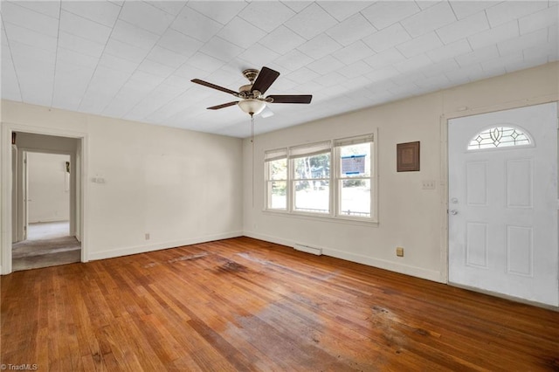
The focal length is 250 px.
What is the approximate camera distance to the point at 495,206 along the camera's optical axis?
9.98 feet

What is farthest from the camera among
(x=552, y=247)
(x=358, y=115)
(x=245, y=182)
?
(x=245, y=182)

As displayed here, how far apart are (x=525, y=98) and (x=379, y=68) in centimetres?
170

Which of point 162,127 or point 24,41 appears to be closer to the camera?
point 24,41

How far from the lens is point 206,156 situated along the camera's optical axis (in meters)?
6.07

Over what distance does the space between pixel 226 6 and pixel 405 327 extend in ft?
10.1

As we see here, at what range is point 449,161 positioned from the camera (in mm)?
3381

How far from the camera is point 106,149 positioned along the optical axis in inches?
185

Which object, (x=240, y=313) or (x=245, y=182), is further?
(x=245, y=182)

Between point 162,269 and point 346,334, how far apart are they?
3070 millimetres

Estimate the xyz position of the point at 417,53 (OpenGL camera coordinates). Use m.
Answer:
(1.37, 1.32, -2.51)

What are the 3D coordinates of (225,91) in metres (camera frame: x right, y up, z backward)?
(-0.54, 0.95, -2.51)

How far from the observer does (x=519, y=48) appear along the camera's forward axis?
241 centimetres

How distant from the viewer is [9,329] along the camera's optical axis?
2.28 meters

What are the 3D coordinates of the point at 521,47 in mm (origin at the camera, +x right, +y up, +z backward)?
(2298, 1317, -2391)

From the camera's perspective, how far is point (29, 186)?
8.83 m

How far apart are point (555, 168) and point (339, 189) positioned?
2740 mm

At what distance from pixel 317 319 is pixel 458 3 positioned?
2.90m

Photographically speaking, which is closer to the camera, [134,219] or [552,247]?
[552,247]

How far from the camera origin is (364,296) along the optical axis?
3010 mm

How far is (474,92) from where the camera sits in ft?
10.5

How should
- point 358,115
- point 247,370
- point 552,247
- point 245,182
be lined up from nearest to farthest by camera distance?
point 247,370
point 552,247
point 358,115
point 245,182

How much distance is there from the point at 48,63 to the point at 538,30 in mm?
4655
